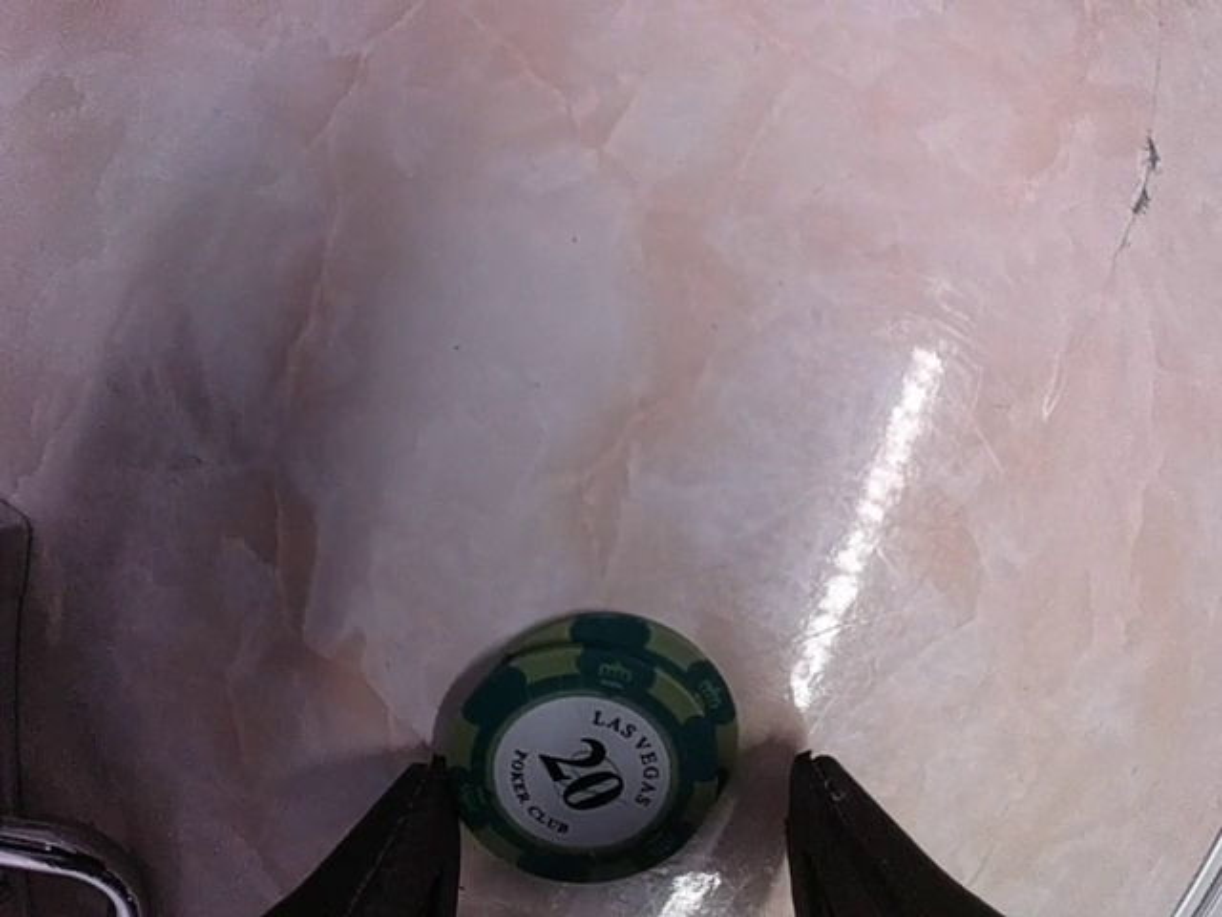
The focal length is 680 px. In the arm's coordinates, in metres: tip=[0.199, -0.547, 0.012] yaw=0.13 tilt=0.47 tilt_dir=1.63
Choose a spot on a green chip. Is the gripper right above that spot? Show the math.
Green chip: pixel (587, 747)
Going straight down, the gripper lands at: (621, 793)
Offset right in the image ≈ -0.005 m
Offset up in the image ≈ 0.010 m
Image right, in the arm's axes = (cos(yaw), sin(yaw)) = (cos(0.13), sin(0.13)) = (0.992, 0.130)
Image up, in the arm's axes = (-sin(yaw), cos(yaw)) = (-0.130, 0.992)
Move = offset right * image right + offset up * image up = -0.005 * (0.992, 0.130) + 0.010 * (-0.130, 0.992) = (-0.006, 0.009) m
Target = tip + move = (0.199, -0.547) + (-0.006, 0.009) = (0.193, -0.538) m
Length of the move = sqrt((-0.006)^2 + 0.009^2) = 0.011 m
Lined up (within 0.02 m)? 0.011 < 0.02, so yes
